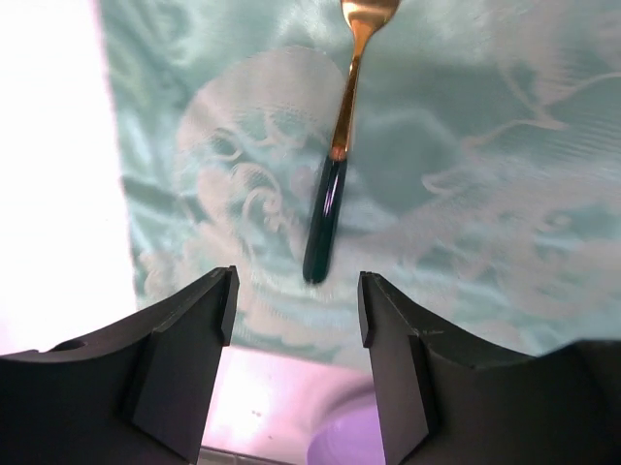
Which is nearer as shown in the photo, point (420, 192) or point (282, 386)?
point (420, 192)

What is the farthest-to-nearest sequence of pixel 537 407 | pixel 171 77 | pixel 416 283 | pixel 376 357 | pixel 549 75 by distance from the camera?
pixel 416 283 > pixel 171 77 > pixel 549 75 > pixel 376 357 > pixel 537 407

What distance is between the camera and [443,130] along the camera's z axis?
0.547ft

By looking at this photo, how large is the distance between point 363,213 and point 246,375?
17.9 cm

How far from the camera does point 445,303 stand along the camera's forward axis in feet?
0.72

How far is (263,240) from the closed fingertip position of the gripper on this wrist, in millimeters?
72

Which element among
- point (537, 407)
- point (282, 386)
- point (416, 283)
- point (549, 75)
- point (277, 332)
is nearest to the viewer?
point (537, 407)

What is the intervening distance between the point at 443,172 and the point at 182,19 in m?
0.13

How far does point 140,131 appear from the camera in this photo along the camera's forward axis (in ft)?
0.62

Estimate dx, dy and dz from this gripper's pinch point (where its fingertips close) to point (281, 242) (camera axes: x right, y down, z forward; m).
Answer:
(-0.010, -0.013, 0.066)

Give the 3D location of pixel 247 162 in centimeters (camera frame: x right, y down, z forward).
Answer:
(-3.1, -3.7, 19.1)

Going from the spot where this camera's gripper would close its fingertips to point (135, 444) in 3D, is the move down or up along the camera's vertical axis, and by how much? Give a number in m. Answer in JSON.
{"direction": "down", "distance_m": 0.025}

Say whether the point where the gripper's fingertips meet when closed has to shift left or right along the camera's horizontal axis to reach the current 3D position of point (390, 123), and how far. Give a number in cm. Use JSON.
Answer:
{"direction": "right", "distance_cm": 4.2}

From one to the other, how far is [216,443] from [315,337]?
0.22 metres

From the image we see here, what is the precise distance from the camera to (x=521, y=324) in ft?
0.72

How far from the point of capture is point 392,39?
0.15 m

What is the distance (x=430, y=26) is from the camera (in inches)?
5.72

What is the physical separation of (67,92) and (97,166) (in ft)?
0.13

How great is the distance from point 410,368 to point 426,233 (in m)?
0.13

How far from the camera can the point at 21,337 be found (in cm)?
32.0

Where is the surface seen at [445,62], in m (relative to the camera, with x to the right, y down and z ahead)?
(0.054, -0.070, 0.152)

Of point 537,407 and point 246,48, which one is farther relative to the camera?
point 246,48

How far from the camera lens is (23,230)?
0.805ft

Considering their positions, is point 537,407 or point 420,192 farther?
point 420,192

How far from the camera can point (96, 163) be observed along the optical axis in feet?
0.68

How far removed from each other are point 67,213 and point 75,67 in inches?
3.66

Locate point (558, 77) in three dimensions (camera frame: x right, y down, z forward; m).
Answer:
(0.097, -0.062, 0.147)
